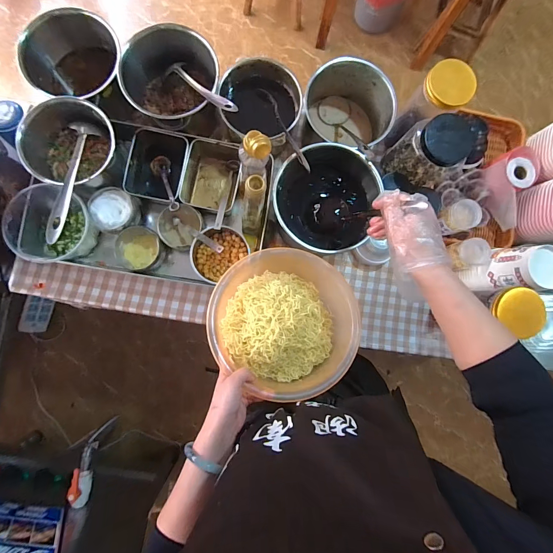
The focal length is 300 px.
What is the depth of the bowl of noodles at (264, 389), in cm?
51.0
